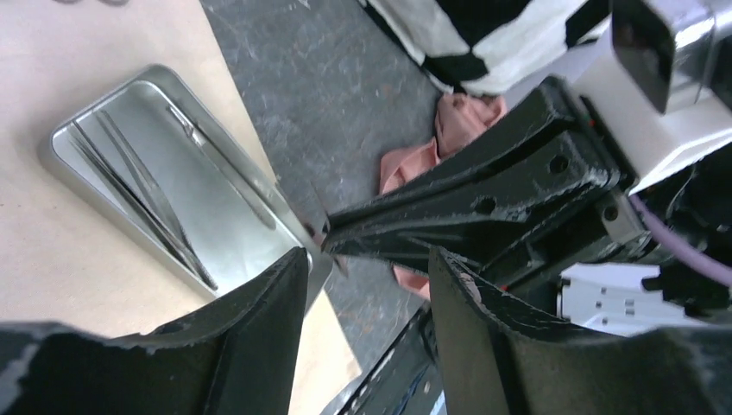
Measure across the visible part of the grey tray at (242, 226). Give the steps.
True span ≈ 10.1 cm
Edge pixels: (146, 249), (249, 157)
Span in the image = √((249 − 146)² + (249 − 157)²) = 138 px
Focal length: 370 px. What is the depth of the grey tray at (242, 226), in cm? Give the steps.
Depth = focal length × true span / span in the image = 370 × 10.1 / 138 = 27.1 cm
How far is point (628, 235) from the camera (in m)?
0.134
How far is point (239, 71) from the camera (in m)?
0.309
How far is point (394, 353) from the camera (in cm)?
42.4
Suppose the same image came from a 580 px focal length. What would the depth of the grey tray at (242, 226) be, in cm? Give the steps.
Depth = focal length × true span / span in the image = 580 × 10.1 / 138 = 42.4 cm
